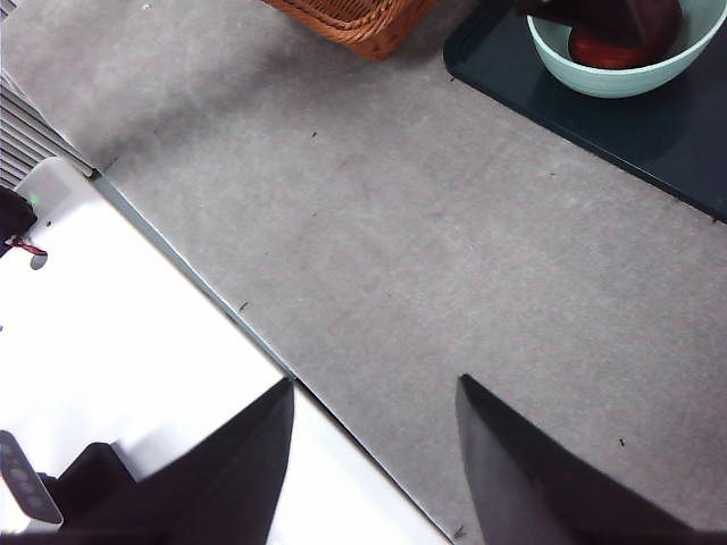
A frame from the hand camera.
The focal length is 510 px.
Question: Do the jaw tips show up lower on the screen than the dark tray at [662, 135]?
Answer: Yes

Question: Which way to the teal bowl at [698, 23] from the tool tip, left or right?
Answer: Right

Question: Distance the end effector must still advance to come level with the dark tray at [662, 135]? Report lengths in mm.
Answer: Roughly 249 mm

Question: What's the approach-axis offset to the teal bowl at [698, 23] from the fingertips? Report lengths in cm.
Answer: Roughly 26.4 cm

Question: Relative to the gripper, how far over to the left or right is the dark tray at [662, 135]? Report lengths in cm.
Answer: Right: 19.4 cm

